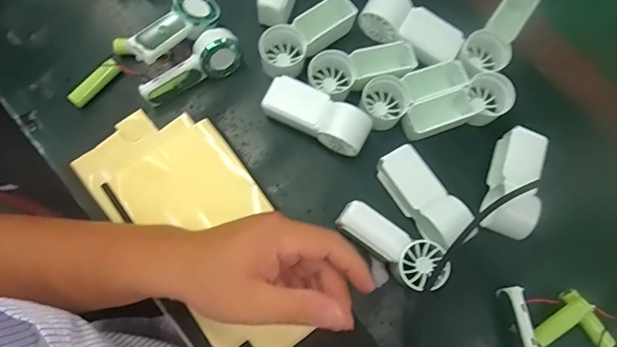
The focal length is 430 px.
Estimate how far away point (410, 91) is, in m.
0.367
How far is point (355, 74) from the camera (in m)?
0.368
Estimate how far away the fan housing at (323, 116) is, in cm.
37.2
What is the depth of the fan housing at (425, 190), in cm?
36.0
